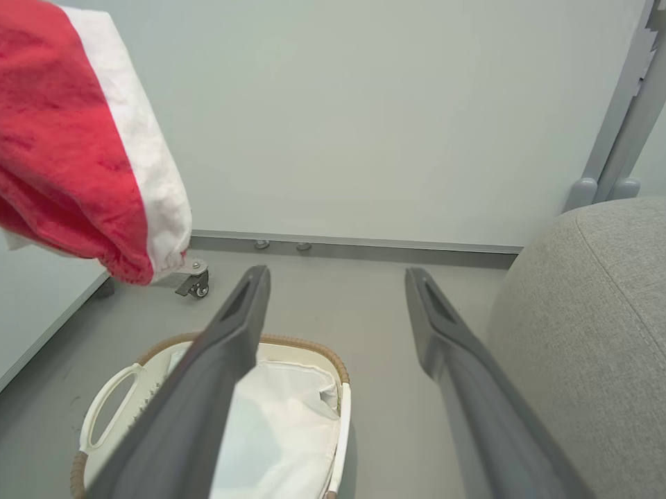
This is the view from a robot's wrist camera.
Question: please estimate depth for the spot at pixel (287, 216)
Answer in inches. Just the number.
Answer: 29.4

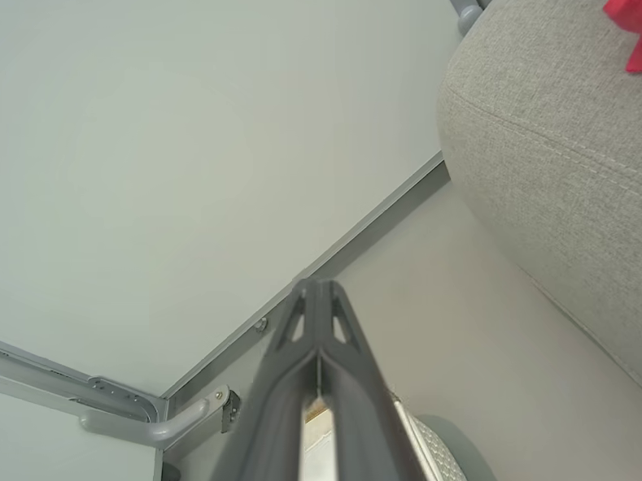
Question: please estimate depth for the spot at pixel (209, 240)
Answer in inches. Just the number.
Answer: 27.3

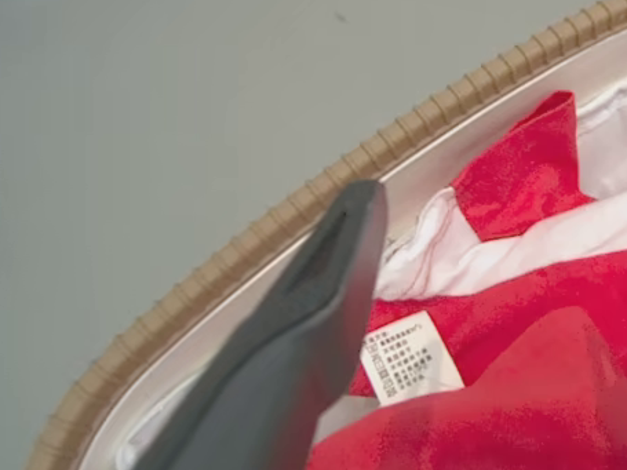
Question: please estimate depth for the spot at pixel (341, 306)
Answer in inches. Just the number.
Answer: 3.4

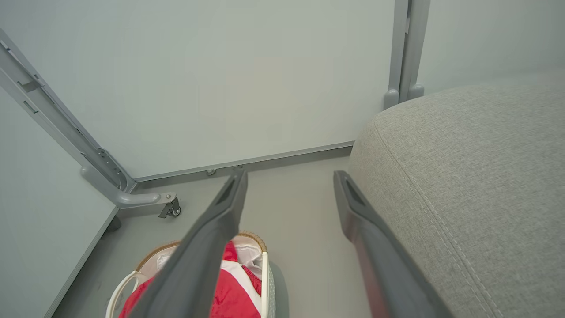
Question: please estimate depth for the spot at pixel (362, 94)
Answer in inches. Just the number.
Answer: 24.2

